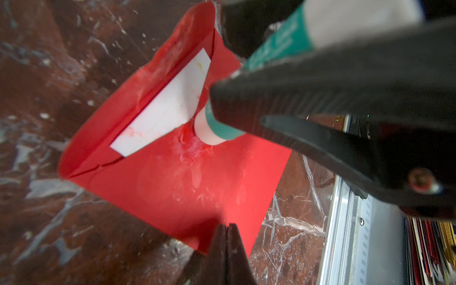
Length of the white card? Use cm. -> 6.5 cm
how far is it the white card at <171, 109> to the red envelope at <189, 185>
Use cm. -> 4.0 cm
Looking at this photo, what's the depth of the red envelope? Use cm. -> 8.9 cm
